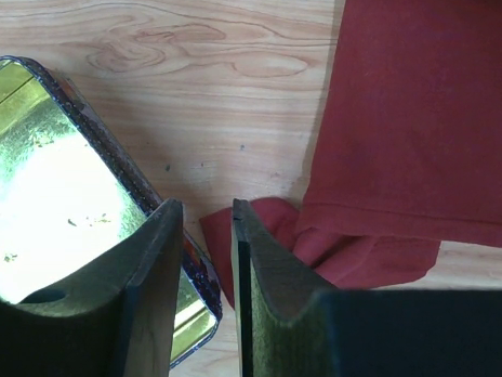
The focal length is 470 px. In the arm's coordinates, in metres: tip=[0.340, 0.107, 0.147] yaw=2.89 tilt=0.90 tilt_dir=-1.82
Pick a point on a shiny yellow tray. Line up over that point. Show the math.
Shiny yellow tray: at (4, 191)
Going straight down, the gripper lands at: (216, 190)
Gap right in the image ≈ -0.125 m
Gap up in the image ≈ -0.001 m
Image right, in the arm's axes = (cos(yaw), sin(yaw)) = (cos(2.89), sin(2.89)) = (-0.969, 0.249)
Image up, in the arm's axes = (-sin(yaw), cos(yaw)) = (-0.249, -0.969)
Move = gap right × image right + gap up × image up = -0.125 × (-0.969, 0.249) + (-0.001) × (-0.249, -0.969) = (0.121, -0.030) m
New position = tip + move = (0.340, 0.107) + (0.121, -0.030) = (0.461, 0.077) m
Distance to move = √(0.121² + (-0.030)²) = 0.125 m
Lined up before the move (within 0.02 m)? 0.125 ≥ 0.02, so no
